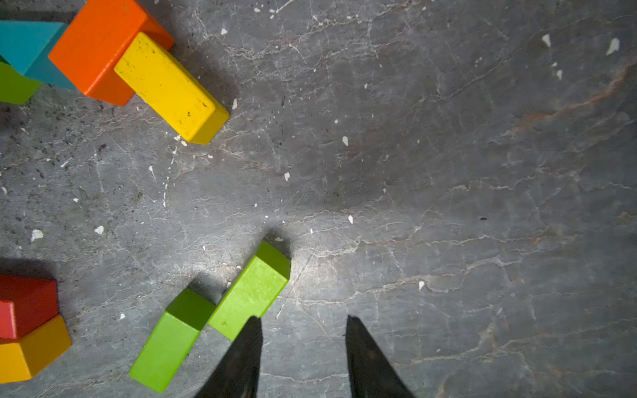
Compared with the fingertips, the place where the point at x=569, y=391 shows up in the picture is lower.
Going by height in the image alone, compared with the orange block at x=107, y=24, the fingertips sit lower.
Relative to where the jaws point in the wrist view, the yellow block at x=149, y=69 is 93 mm up.
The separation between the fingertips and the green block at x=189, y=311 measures 118 mm.
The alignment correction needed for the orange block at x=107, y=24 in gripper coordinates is 117 mm to the left and 115 mm up.
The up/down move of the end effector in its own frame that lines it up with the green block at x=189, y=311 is 56 mm down.
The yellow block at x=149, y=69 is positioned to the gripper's left.
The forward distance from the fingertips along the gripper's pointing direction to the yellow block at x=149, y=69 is 88 mm.
